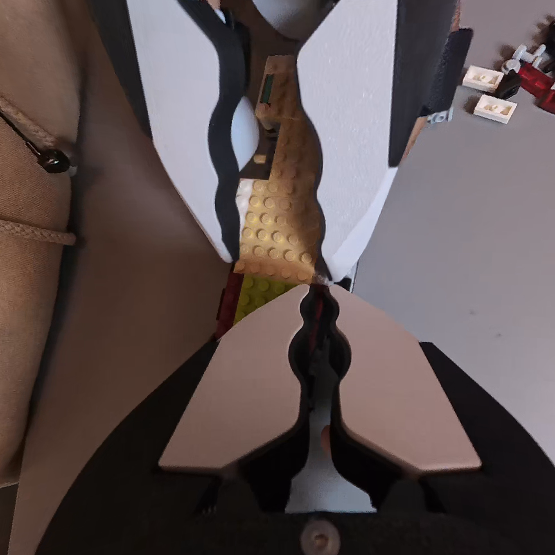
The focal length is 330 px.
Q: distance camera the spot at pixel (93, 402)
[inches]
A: Its depth is about 8.2 inches.
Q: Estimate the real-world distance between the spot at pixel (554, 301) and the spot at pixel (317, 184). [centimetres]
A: They're about 11.2 centimetres apart.
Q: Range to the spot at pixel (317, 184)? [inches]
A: Roughly 4.5 inches from the viewpoint.
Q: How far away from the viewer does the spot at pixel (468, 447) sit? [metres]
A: 0.059 metres.
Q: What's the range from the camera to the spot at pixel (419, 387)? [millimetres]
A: Around 74 millimetres.
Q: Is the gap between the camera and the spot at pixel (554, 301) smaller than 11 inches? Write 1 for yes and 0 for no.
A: 1
